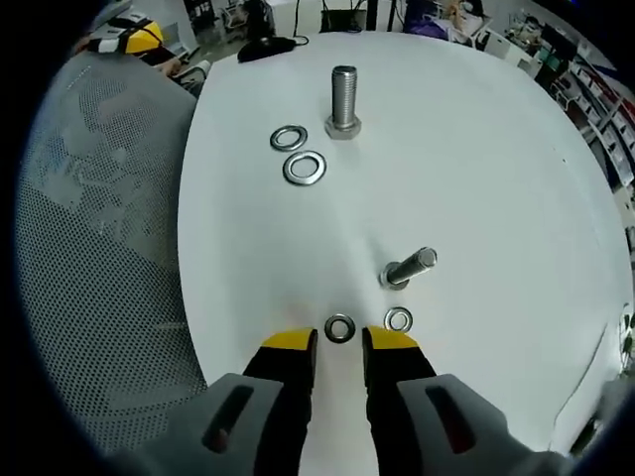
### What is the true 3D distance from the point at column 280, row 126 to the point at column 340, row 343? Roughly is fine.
about 0.20 metres

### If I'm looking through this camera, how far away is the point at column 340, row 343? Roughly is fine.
about 0.12 metres

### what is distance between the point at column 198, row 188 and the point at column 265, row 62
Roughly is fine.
about 0.28 metres

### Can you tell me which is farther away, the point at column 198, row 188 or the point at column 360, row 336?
the point at column 198, row 188

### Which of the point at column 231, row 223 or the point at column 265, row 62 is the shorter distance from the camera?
the point at column 231, row 223

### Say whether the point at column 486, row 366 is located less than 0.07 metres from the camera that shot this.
no

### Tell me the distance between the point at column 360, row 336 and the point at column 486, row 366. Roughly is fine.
about 0.12 metres

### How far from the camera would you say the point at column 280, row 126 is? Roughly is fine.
about 0.19 metres

